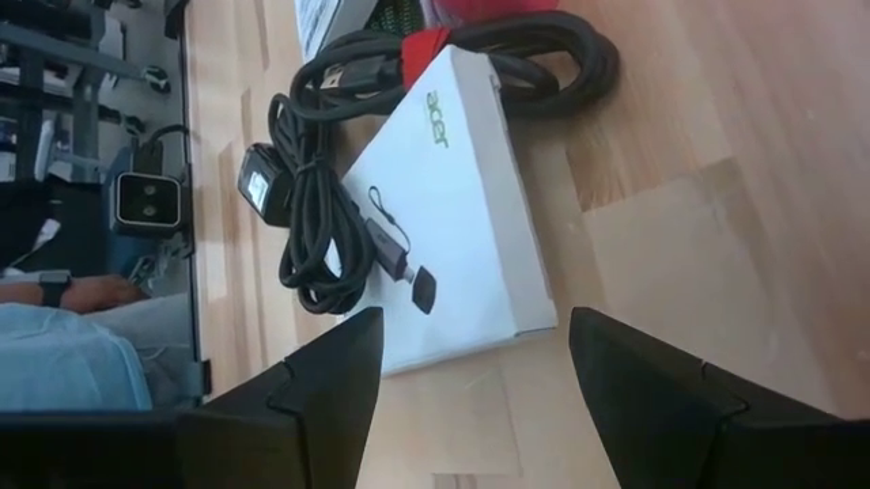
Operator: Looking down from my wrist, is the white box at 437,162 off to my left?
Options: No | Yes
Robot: Yes
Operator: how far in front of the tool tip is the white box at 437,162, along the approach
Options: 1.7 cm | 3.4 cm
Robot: 3.4 cm
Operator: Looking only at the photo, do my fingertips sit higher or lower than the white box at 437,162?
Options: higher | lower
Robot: lower
